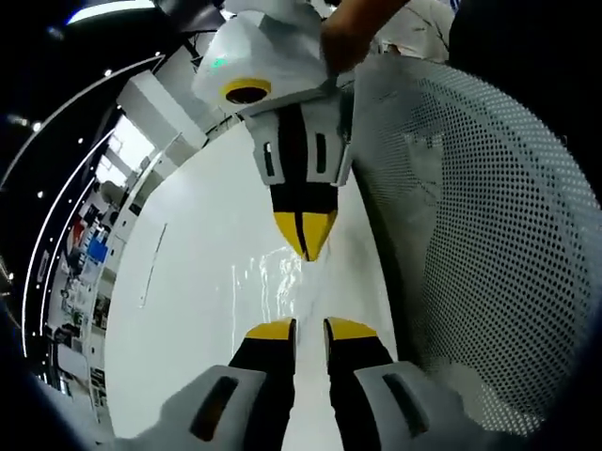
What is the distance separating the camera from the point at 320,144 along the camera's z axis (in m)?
0.13

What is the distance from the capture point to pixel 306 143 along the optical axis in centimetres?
15.3

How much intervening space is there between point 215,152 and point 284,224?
0.66m

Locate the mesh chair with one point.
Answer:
(471, 234)

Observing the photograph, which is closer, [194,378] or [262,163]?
[262,163]

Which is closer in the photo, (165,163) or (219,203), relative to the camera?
(219,203)

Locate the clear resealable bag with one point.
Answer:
[282,276]

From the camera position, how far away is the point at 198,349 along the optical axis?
0.24 m

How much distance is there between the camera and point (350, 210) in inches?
10.09

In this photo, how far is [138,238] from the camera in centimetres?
68.7

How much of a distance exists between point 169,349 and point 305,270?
327mm

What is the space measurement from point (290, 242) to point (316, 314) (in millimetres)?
90

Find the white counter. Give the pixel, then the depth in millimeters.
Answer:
(188, 281), 336 millimeters

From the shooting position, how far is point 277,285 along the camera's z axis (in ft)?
0.81

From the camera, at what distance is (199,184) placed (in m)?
0.56

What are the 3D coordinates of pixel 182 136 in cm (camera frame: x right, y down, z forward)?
(-237.3, -172.9, 297.3)

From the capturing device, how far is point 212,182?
51.4 cm

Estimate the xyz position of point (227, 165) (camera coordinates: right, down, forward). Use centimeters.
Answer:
(-23.0, -17.9, 52.9)

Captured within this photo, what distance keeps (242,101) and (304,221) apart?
0.10 meters

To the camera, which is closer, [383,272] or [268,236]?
[383,272]
